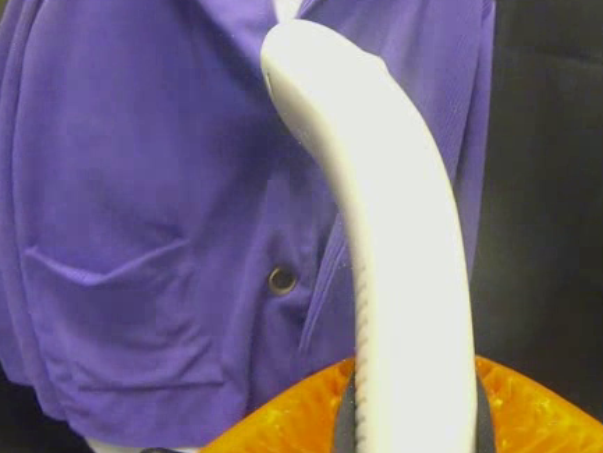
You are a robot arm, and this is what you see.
The range from the camera to point (275, 167) is 12.2 inches.
Of the two, point (60, 167) and point (266, 290), the farther is point (266, 290).
Comparing point (137, 318) with point (74, 130), the nearer to the camera is point (74, 130).
The camera's distance to point (137, 246) comes out to 12.3 inches.
Along the camera's viewing axis, point (60, 204) is 11.2 inches out.
